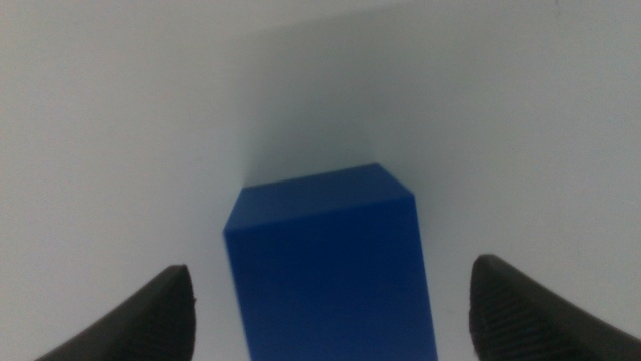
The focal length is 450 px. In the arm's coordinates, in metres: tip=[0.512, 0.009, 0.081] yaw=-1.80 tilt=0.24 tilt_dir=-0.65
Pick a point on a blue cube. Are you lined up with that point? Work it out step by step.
Blue cube: at (331, 262)
Where the gripper would land: (326, 271)
Offset right in the picture ≈ 0.001 m
Offset up in the picture ≈ 0.003 m
Picture right, in the arm's axes = (cos(yaw), sin(yaw)) = (cos(-1.80), sin(-1.80)) = (-0.227, -0.974)
Picture up, in the arm's axes = (-sin(yaw), cos(yaw)) = (0.974, -0.227)
Move = offset right · picture right + offset up · picture up = 0.001 · (-0.227, -0.974) + 0.003 · (0.974, -0.227) = (0.003, -0.002) m
New position = tip + move = (0.512, 0.009) + (0.003, -0.002) = (0.515, 0.007) m
Distance to move = √(0.003² + (-0.002)²) = 0.004 m
Lined up (within 0.02 m)? 0.004 < 0.02, so yes
